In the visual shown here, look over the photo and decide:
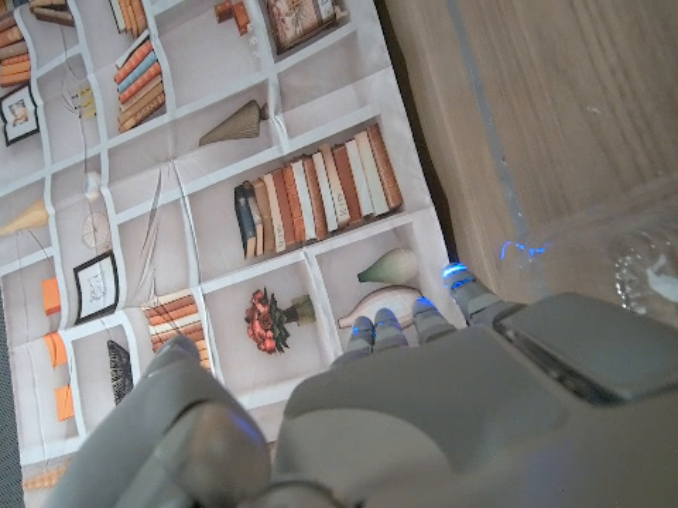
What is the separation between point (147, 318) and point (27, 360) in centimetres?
28.2

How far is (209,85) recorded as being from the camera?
1.847 ft

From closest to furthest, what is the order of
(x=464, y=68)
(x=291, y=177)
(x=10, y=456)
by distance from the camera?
1. (x=464, y=68)
2. (x=291, y=177)
3. (x=10, y=456)

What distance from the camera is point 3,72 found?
0.627 metres

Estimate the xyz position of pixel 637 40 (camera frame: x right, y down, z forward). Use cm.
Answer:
(10.9, -7.2, 13.3)

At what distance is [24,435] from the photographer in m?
0.514

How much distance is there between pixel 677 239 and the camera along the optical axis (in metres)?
0.134

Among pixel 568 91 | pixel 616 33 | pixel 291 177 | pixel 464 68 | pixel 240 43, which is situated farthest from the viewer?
pixel 240 43

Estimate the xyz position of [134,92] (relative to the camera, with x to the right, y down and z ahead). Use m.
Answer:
(-0.401, -0.291, 0.586)

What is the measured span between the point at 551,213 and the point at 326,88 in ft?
1.339

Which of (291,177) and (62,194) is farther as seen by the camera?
(62,194)

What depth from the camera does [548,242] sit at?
22.0cm

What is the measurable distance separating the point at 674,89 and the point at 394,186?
34.8 cm

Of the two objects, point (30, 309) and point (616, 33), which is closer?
point (616, 33)

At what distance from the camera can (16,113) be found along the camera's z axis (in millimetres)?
608

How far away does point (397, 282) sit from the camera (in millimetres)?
457

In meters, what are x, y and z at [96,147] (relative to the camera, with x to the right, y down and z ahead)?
(-0.479, -0.193, 0.577)

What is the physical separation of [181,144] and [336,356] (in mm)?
437

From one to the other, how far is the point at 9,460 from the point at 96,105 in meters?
1.252

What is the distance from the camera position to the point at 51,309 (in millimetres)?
542

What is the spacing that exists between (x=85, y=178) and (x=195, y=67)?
0.953 feet

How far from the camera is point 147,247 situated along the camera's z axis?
1.732 ft

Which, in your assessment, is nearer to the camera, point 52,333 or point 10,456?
point 52,333
